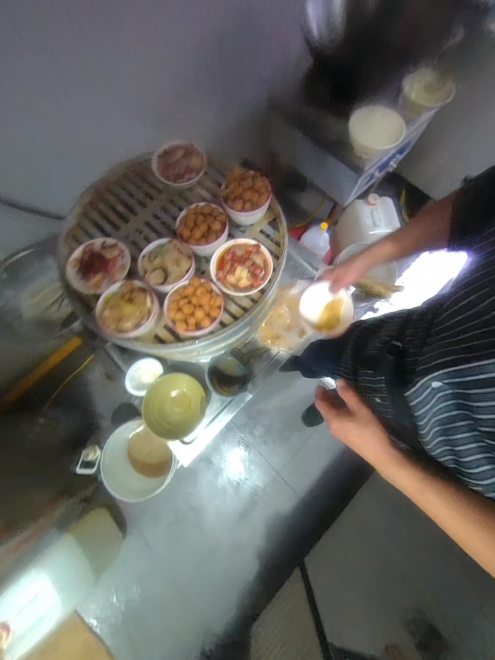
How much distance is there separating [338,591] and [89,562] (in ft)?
3.833

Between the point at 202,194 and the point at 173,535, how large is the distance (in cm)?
165.4

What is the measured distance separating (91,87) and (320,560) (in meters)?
1.733

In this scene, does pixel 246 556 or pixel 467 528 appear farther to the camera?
pixel 246 556

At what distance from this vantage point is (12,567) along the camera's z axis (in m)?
0.896

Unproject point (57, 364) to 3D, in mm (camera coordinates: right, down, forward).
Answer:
(-1161, 212, 1291)

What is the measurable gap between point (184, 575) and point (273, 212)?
174.3 centimetres

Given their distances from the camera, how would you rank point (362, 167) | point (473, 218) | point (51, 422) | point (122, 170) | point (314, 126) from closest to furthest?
1. point (473, 218)
2. point (122, 170)
3. point (362, 167)
4. point (314, 126)
5. point (51, 422)

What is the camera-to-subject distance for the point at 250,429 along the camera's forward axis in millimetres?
1287

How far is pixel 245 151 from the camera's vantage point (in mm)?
1042

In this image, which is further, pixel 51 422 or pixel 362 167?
pixel 51 422

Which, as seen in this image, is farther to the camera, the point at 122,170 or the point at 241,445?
the point at 241,445

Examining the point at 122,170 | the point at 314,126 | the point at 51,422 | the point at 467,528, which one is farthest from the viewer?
the point at 51,422

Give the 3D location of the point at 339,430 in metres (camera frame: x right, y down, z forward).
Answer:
(0.162, 0.176, 0.369)

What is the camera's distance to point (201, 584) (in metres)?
1.086

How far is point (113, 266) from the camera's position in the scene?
521mm

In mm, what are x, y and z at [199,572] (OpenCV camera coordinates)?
(-251, 1269, 1105)

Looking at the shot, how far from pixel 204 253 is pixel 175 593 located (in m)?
1.666

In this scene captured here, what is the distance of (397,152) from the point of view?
907 millimetres

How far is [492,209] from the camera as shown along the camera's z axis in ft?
1.173

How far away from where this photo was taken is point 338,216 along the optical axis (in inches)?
45.84

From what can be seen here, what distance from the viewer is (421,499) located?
0.992 ft

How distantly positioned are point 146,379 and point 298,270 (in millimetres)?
716
